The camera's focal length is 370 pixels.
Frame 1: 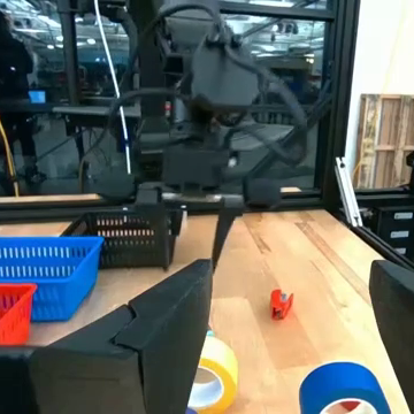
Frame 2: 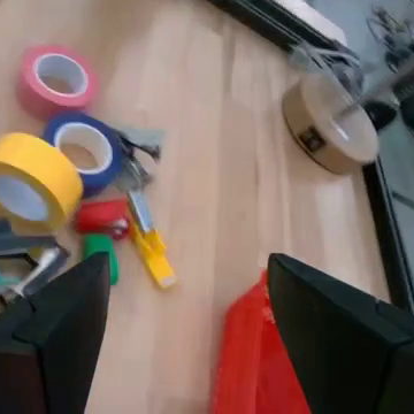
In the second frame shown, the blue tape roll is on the left.
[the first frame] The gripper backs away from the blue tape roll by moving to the left.
